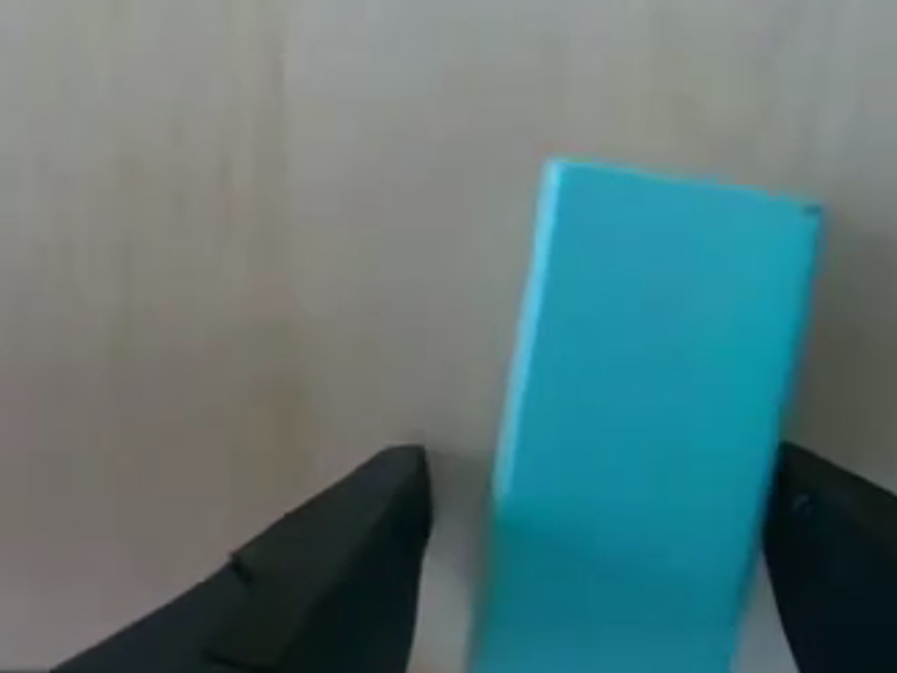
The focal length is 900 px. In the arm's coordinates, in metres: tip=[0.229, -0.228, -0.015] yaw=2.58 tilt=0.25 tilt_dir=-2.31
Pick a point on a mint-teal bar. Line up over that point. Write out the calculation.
Mint-teal bar: at (663, 318)
Spot straight below the gripper: (603, 492)
Gap right in the image ≈ 0.003 m
Gap up in the image ≈ 0.023 m
Image right, in the arm's axes = (cos(yaw), sin(yaw)) = (cos(2.58), sin(2.58)) = (-0.846, 0.533)
Image up, in the arm's axes = (-sin(yaw), cos(yaw)) = (-0.533, -0.846)
Move = gap right × image right + gap up × image up = 0.003 × (-0.846, 0.533) + 0.023 × (-0.533, -0.846) = (-0.015, -0.018) m
Goal = tip + move = (0.229, -0.228) + (-0.015, -0.018) = (0.214, -0.246) m
Distance to move = √((-0.015)² + (-0.018)²) = 0.023 m
Lined up before the move (within 0.02 m)? 0.023 ≥ 0.02, so no
